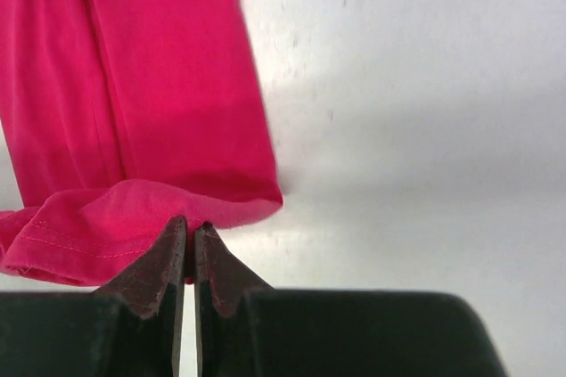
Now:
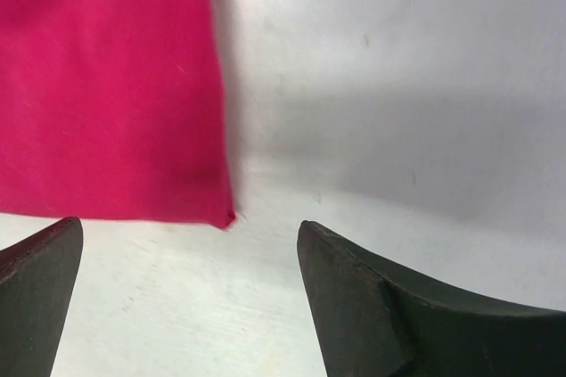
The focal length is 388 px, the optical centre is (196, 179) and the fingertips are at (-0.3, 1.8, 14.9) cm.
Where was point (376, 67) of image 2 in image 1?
[351, 25]
